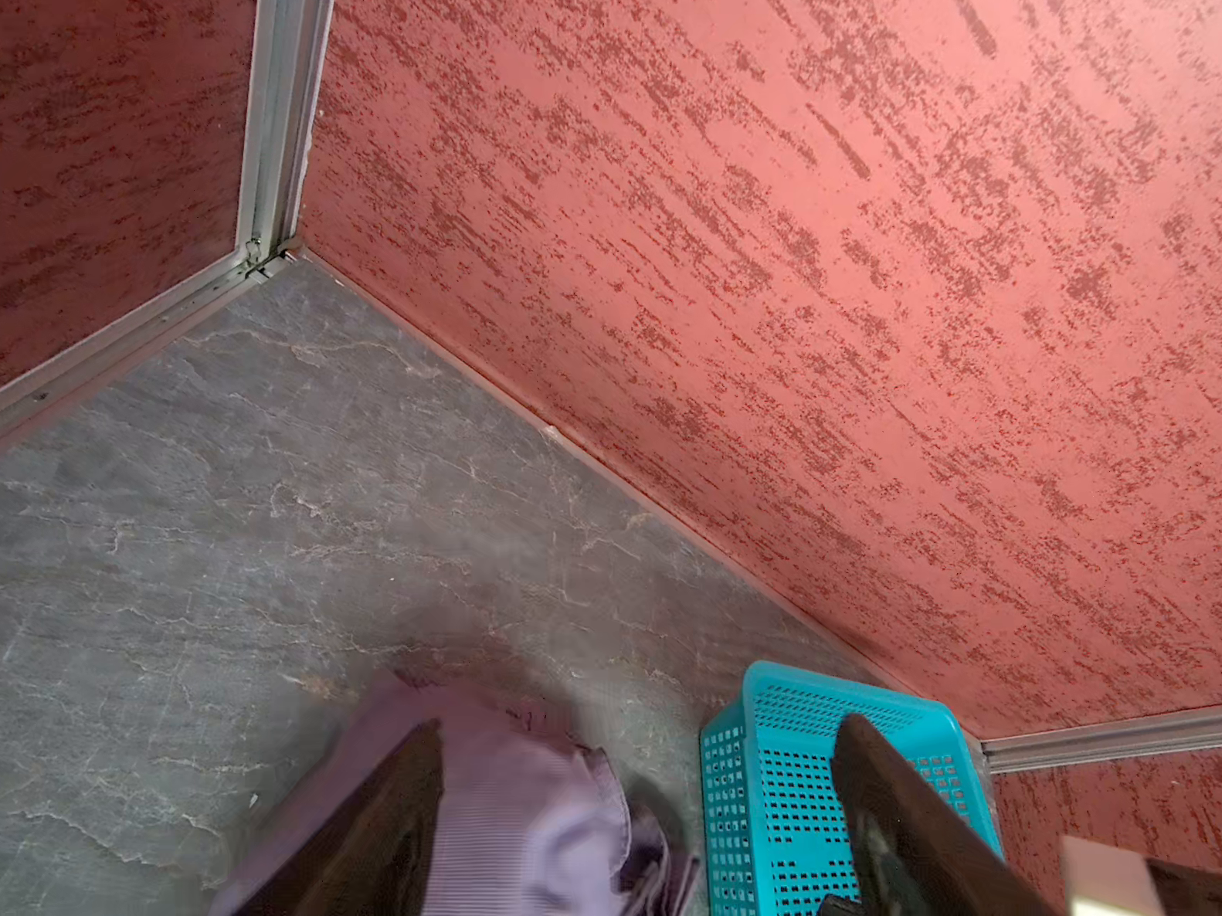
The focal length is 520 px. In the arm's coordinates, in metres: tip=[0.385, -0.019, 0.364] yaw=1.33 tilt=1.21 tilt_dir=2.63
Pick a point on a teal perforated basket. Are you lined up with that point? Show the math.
Teal perforated basket: at (738, 793)
Where the gripper would land, going straight down: (301, 849)
Error right in the picture ≈ 0.326 m
Error up in the picture ≈ 0.041 m
Picture right, in the arm's axes = (cos(yaw), sin(yaw)) = (cos(1.33), sin(1.33)) = (0.238, 0.971)
Picture up, in the arm's axes = (-sin(yaw), cos(yaw)) = (-0.971, 0.238)
Move = error right × picture right + error up × picture up = 0.326 × (0.238, 0.971) + 0.041 × (-0.971, 0.238) = (0.038, 0.326) m
Goal = tip + move = (0.385, -0.019) + (0.038, 0.326) = (0.423, 0.307) m
Distance to move = √(0.038² + 0.326²) = 0.328 m
Lined up (within 0.02 m)? 0.328 ≥ 0.02, so no
